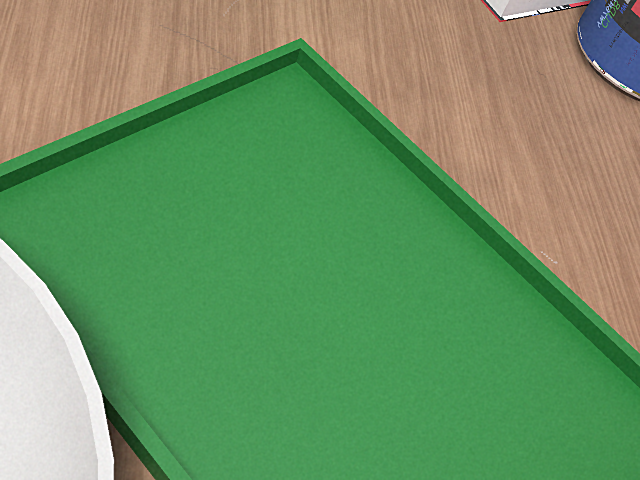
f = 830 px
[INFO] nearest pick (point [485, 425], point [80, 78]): point [485, 425]
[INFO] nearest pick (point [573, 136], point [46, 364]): point [46, 364]
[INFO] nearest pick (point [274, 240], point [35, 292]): point [35, 292]
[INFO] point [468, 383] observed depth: 24.7 centimetres
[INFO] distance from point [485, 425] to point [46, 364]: 12.6 centimetres
